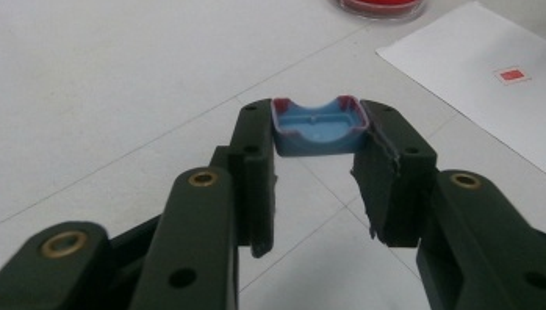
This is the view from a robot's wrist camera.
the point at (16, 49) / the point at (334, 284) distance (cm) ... 24.3
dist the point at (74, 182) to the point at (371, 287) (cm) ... 14.7
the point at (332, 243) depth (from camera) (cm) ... 15.0
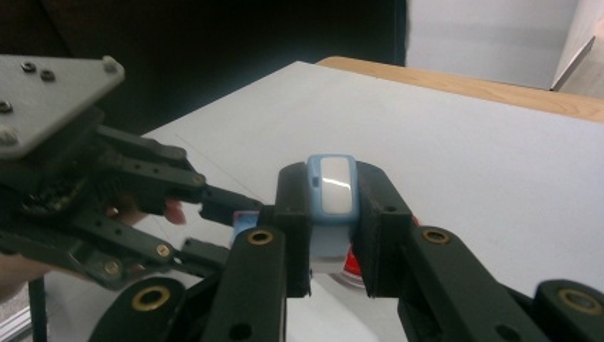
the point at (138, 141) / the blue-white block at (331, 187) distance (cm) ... 13.6
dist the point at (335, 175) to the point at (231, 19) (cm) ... 121.6
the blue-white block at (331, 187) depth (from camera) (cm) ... 9.0
